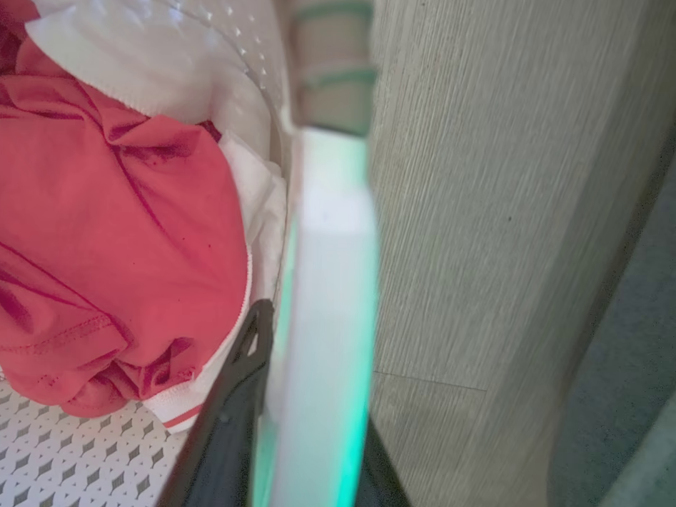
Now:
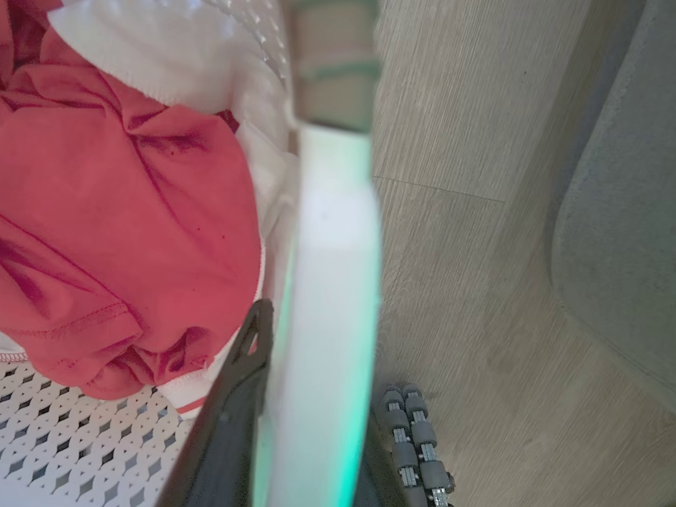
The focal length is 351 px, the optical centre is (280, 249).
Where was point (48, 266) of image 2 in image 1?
moved
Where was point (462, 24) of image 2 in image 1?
[419, 93]
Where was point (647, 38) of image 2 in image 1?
out of view
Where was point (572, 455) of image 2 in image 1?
out of view
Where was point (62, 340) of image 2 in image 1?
moved
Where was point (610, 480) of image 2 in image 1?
out of view
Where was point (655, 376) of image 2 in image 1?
out of view
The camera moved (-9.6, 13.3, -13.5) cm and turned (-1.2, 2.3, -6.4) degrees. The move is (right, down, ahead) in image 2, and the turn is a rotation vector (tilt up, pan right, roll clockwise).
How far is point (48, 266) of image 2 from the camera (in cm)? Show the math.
In image 1: it moved, so can't triangulate
Estimated depth ≈ 17.1 cm
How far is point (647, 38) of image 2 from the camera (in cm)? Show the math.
In image 1: out of view, so can't triangulate
Estimated depth ≈ 19.3 cm
